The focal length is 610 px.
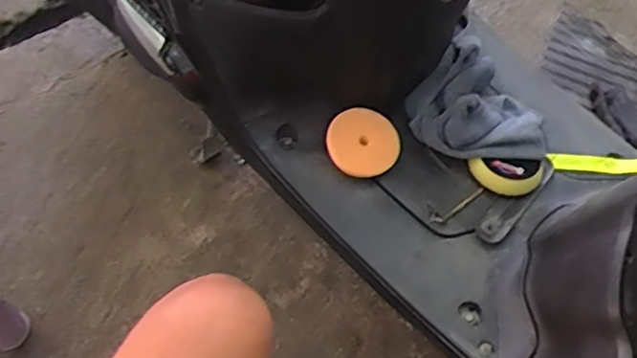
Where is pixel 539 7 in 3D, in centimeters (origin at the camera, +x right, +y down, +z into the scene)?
(52.0, -40.3, 142.5)

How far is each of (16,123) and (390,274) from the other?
2.505 ft

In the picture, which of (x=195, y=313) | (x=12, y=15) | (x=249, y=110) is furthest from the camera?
(x=12, y=15)

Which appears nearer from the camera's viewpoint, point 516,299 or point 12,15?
point 516,299

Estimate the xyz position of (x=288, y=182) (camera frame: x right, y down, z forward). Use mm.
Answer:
(-36, 4, 734)

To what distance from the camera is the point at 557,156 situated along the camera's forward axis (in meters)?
0.807

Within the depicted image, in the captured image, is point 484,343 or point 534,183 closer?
point 484,343

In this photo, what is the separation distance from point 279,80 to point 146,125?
0.435m

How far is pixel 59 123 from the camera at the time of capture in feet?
3.636

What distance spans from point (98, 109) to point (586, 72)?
1.017 m

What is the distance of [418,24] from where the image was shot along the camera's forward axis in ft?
2.240

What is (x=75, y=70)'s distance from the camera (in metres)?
1.164

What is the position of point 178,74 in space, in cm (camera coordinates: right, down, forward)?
(-17.4, -13.0, 75.4)

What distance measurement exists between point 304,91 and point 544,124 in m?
0.340

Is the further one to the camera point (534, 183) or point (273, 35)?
point (534, 183)

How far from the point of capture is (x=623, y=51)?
1.334 meters

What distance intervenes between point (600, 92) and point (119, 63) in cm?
96.2

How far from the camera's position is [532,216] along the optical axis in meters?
0.757

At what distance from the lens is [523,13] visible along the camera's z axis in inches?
55.18

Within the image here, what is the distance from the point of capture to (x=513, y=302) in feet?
2.277

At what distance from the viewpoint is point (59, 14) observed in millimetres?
1225

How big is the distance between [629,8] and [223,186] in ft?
3.426

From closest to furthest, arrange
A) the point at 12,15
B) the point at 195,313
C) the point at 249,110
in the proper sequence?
the point at 195,313, the point at 249,110, the point at 12,15
